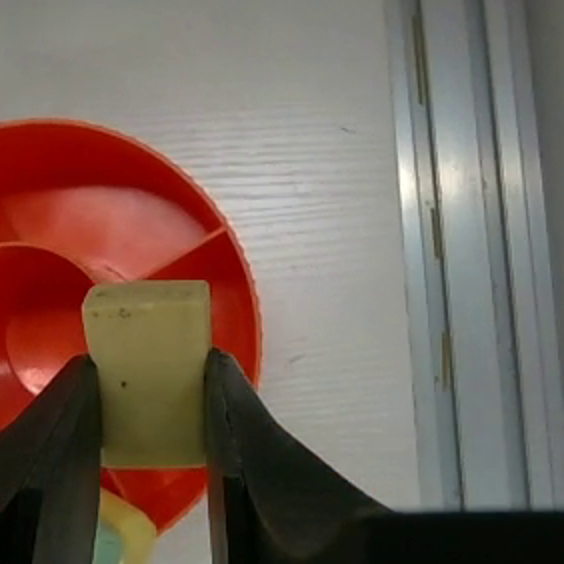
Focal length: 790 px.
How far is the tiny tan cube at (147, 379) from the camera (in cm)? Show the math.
Physical span ≈ 3.5 cm
Opposite edges: (147, 283), (147, 467)
Apparent span = 467 - 283 = 184 px
Depth = focal length · physical span / apparent span = 790 · 3.5 / 184 = 15.0 cm
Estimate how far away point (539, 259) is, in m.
0.367
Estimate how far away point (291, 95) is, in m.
0.357
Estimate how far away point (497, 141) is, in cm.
37.2
